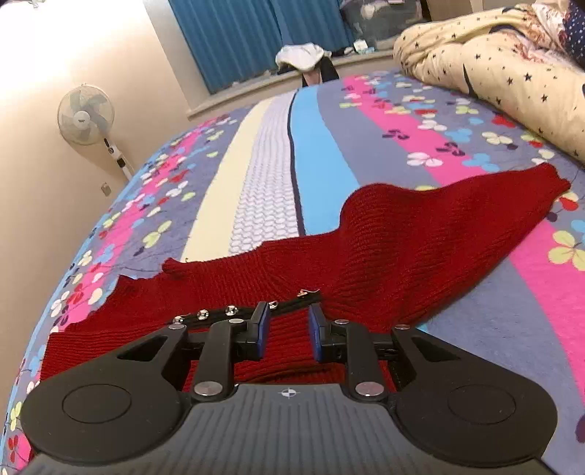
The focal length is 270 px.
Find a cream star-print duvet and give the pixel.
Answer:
[494, 69]

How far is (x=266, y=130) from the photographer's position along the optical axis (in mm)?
796

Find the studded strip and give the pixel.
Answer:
(238, 311)

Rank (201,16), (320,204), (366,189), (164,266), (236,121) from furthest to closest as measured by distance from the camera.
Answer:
(201,16) → (236,121) → (320,204) → (164,266) → (366,189)

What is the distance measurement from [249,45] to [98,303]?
231.7cm

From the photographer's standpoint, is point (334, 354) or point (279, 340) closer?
point (334, 354)

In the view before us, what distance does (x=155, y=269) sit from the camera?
0.412 m

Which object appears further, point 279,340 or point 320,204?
point 320,204

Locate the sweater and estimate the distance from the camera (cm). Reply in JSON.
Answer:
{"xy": [384, 249], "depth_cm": 24.7}

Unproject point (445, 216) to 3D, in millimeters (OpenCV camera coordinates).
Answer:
(167, -31, 258)

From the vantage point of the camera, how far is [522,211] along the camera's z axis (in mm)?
238

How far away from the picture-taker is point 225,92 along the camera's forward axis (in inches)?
76.11

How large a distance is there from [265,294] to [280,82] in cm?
174.2

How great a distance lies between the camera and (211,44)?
1824 millimetres

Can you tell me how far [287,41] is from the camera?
5.967 feet

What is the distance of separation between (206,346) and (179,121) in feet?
6.552

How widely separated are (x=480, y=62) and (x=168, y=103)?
5.991ft

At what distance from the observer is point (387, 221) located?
261 millimetres

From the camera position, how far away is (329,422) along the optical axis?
46 mm

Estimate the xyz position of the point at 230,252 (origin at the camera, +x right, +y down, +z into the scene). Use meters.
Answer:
(-0.082, 0.010, 0.379)
